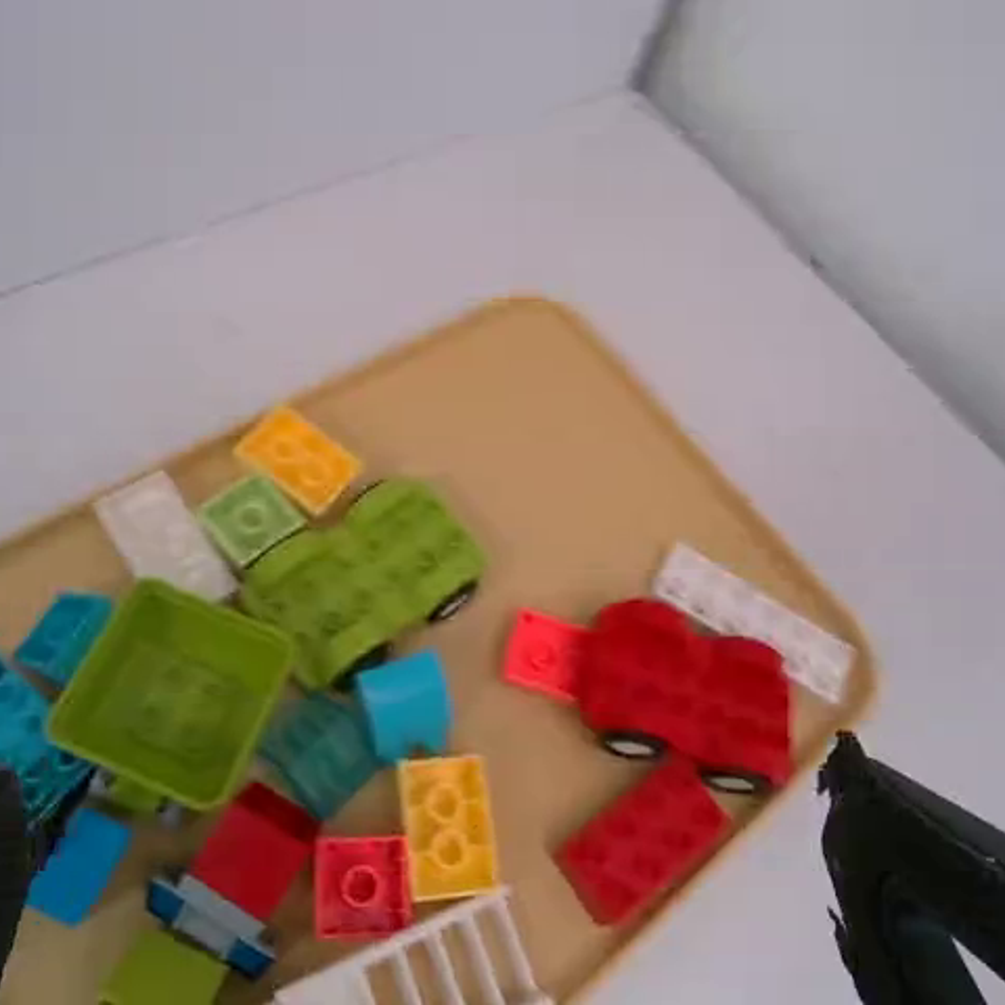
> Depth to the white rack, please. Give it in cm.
The depth is 27.8 cm.
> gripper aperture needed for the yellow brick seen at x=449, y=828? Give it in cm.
Approximately 3.3 cm.
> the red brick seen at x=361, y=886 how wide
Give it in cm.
It's about 3.3 cm across.
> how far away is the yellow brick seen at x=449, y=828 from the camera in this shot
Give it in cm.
29.7 cm, roughly.
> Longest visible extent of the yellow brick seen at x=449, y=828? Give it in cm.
Estimated 4.8 cm.
